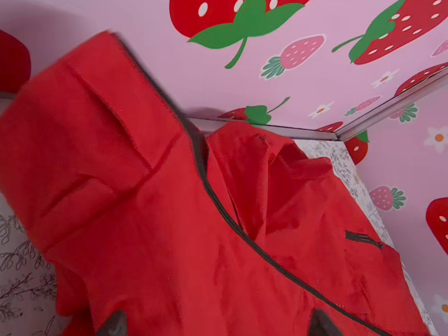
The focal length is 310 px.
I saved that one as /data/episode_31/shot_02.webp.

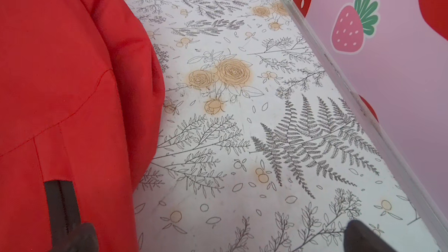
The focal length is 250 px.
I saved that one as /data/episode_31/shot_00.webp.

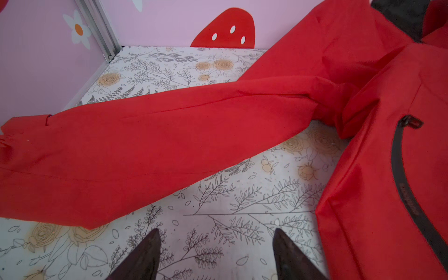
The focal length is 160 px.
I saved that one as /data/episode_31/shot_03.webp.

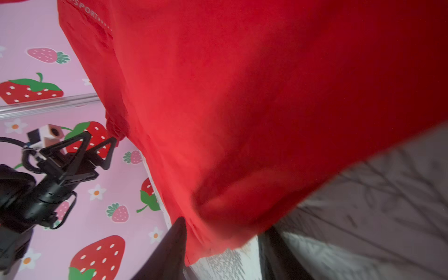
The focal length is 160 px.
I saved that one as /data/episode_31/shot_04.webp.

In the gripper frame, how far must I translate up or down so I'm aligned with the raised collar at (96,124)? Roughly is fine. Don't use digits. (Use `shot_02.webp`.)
Up: one centimetre.

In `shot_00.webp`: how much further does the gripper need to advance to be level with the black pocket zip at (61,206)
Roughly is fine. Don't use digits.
Five centimetres.

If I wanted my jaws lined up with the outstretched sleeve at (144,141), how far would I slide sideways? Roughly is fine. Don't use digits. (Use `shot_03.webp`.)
Left: ten centimetres.

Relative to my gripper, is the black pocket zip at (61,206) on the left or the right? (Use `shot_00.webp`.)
Left.

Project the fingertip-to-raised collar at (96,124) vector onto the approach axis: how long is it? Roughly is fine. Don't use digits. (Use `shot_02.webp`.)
Eleven centimetres.

